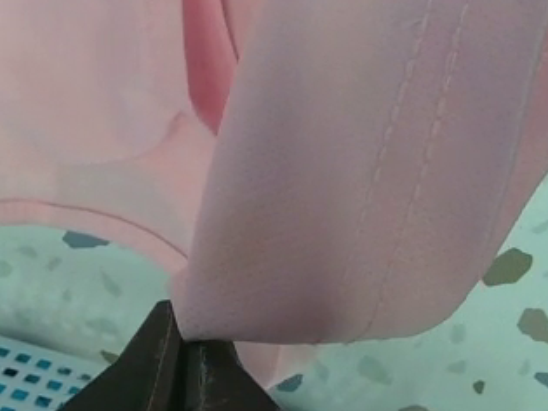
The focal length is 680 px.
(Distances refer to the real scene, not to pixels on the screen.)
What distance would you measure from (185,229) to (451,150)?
177 millimetres

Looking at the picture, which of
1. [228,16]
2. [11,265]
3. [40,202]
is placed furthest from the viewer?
[11,265]

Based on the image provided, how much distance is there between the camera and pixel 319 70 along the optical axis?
0.112 meters

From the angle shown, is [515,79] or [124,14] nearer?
[515,79]

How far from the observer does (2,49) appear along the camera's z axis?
0.248 metres

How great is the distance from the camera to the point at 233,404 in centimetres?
8.9

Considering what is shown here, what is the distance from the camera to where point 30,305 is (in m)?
0.322

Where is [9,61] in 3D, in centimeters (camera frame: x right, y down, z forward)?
(-10.1, -5.5, 25.0)

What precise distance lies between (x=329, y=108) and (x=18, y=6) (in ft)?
0.556

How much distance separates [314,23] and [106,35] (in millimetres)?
150

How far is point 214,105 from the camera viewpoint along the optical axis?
0.248m

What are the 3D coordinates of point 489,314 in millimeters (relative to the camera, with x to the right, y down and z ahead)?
(89, 45, 288)

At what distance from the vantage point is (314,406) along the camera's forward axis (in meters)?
0.334

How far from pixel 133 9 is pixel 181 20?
18 millimetres

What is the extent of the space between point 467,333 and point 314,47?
0.216 m

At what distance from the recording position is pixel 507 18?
0.114m

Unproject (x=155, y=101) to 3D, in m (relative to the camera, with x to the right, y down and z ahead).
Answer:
(-0.045, -0.039, 0.252)

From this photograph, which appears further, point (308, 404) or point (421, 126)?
point (308, 404)

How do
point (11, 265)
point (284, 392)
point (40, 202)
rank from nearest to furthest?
1. point (40, 202)
2. point (11, 265)
3. point (284, 392)

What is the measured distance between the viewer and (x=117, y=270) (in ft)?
0.992

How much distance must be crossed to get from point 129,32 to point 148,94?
0.024 metres

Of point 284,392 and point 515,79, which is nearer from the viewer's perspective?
point 515,79

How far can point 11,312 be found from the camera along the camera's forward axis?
1.069 feet
